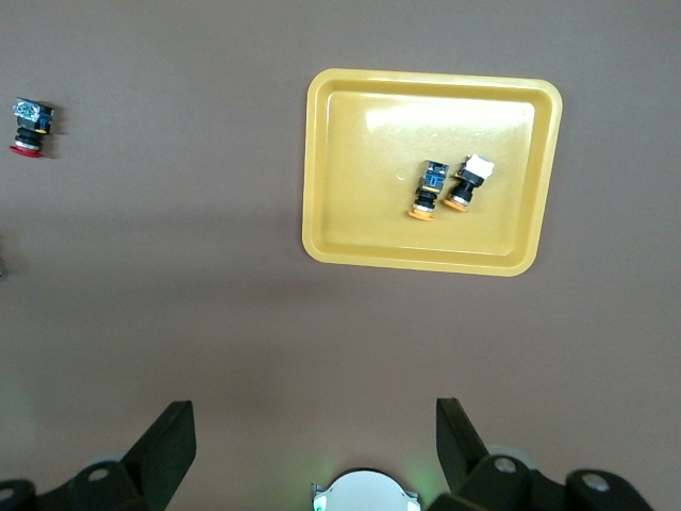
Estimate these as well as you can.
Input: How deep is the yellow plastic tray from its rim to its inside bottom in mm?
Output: roughly 23 millimeters
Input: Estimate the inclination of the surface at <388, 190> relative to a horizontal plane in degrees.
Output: roughly 0 degrees
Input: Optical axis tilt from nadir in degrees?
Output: roughly 15 degrees
